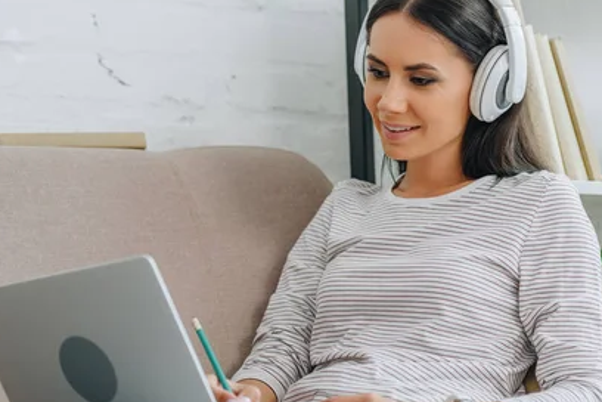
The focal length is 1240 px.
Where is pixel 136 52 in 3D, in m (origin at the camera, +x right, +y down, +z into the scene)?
(-0.27, -0.24, 2.02)

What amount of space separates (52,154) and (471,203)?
0.56m

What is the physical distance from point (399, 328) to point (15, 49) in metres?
0.82

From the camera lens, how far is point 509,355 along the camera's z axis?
1.45 meters

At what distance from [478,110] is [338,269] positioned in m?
0.27

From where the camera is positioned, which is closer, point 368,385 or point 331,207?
point 368,385

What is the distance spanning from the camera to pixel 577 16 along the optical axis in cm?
238

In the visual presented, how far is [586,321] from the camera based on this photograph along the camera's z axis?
1377 millimetres

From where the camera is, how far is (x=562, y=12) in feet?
7.76

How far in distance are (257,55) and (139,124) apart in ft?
0.82

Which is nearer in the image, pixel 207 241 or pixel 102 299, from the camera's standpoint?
pixel 102 299

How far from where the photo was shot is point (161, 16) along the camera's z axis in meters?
2.05

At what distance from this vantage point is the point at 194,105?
2.07 metres

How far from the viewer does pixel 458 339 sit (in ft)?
4.74

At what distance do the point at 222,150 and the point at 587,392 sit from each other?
70 cm

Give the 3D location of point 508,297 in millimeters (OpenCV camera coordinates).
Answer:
(243, 114, 1454)

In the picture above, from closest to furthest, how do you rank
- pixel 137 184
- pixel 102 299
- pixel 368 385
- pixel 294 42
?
1. pixel 102 299
2. pixel 368 385
3. pixel 137 184
4. pixel 294 42

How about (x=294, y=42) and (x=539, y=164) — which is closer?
(x=539, y=164)

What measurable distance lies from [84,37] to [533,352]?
36.1 inches

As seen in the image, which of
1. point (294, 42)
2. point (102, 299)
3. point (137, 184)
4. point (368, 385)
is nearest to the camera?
point (102, 299)

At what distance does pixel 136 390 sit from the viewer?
114cm

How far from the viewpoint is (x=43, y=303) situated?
45.5 inches

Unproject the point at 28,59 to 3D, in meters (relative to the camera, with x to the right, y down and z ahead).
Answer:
(-0.43, -0.22, 1.94)
